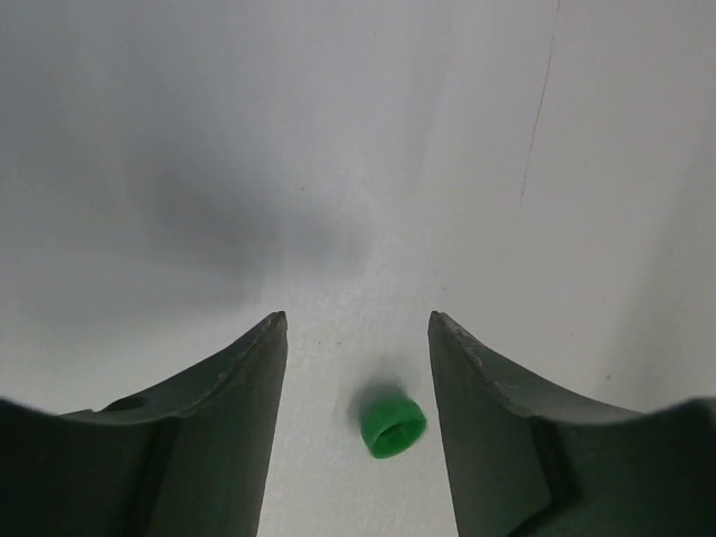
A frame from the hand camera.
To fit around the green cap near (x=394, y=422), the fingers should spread three centimetres.
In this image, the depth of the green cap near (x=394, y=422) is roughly twenty centimetres.
